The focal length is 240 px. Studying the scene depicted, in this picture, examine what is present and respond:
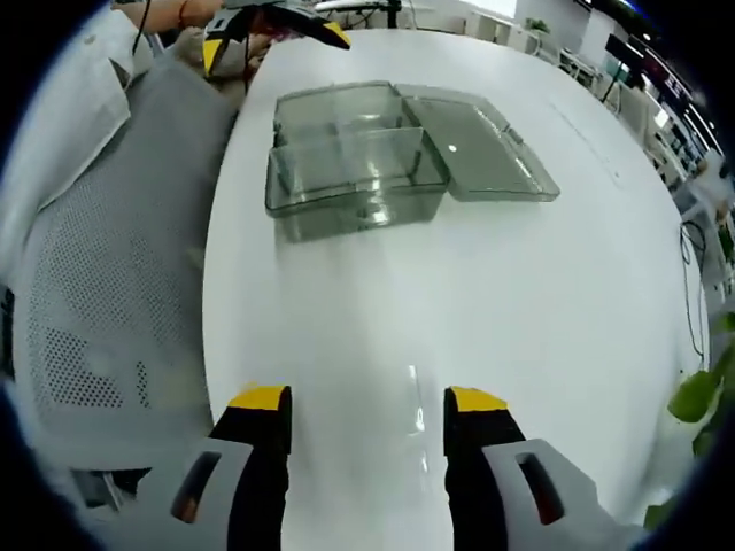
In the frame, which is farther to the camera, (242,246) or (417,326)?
(242,246)

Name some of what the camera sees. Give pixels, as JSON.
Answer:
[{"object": "box", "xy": [349, 161]}]

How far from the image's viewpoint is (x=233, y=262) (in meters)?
0.168

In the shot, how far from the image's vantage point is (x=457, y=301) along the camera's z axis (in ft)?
0.510

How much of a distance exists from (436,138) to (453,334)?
0.161 meters

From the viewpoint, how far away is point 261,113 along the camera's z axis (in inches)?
9.63

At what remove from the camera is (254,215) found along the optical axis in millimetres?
183

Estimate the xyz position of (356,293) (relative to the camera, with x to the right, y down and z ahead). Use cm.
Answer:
(-0.8, 0.8, 15.9)

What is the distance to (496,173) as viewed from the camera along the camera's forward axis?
0.552 ft

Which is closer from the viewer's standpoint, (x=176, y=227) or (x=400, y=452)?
(x=400, y=452)

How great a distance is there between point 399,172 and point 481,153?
7.9 centimetres

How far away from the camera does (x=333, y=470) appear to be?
118mm

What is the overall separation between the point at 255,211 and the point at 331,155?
7.9cm

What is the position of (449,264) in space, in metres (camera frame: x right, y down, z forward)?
(0.057, -0.012, 0.165)

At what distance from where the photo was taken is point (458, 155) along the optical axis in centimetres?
17.2

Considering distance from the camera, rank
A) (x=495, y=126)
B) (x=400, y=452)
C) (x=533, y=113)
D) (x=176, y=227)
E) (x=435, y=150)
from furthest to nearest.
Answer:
(x=533, y=113) > (x=495, y=126) > (x=176, y=227) > (x=435, y=150) > (x=400, y=452)

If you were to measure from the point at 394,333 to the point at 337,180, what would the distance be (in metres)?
0.130

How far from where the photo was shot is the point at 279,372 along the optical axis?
0.463 feet
